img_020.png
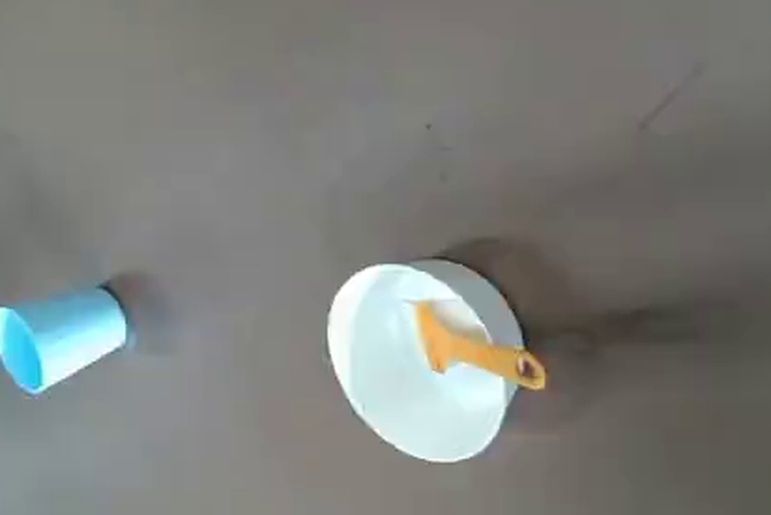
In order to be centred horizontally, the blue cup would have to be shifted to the right.
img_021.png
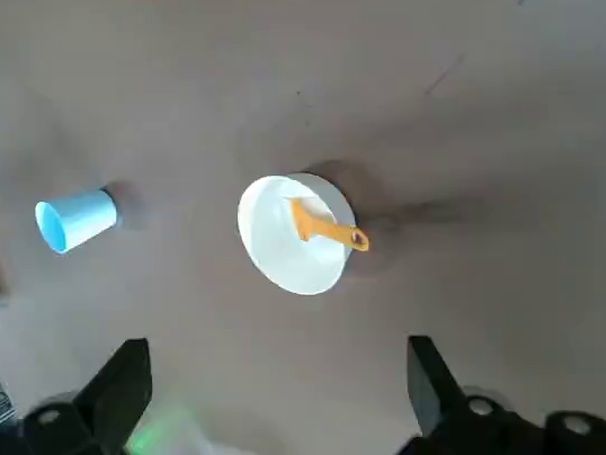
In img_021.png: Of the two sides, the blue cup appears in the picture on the left.
